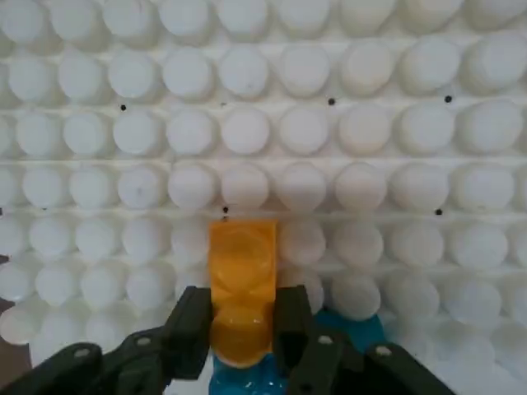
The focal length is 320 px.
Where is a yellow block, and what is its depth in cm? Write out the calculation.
Location: (240, 284)
Edges: (242, 220), (242, 365)
Size in pixels = 365 - 220 = 145 px
Physical size ≈ 5.8 cm
Depth = focal length * physical size / size in pixels = 320 * 5.8 / 145 = 12.8 cm
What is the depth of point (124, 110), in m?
0.180
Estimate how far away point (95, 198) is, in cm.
19.0
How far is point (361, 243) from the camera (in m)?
0.175
